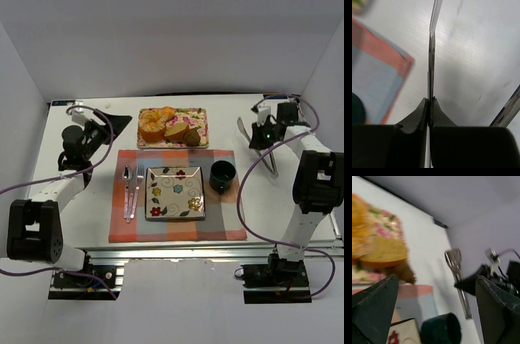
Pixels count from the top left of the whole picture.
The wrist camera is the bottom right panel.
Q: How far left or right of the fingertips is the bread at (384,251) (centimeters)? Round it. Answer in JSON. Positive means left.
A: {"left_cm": 12}
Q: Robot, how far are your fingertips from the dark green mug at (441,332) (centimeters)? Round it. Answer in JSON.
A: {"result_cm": 34}
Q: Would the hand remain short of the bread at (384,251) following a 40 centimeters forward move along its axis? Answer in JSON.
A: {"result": false}
